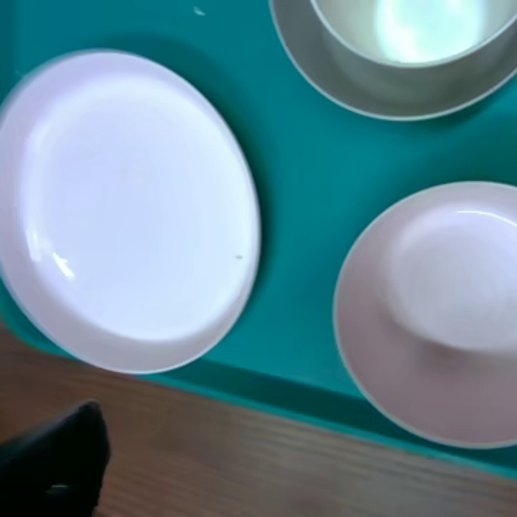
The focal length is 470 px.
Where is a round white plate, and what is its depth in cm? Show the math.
Location: (119, 203)
Edge pixels: (54, 60), (186, 362)
Size in pixels = √((186 − 54)² + (362 − 60)²) = 330 px
Real size ≈ 19.4 cm
Depth = focal length × real size ÷ size in pixels = 470 × 19.4 ÷ 330 = 27.6 cm
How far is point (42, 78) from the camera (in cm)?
27.2
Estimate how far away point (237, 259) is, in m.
0.285
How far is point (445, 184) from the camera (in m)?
0.250
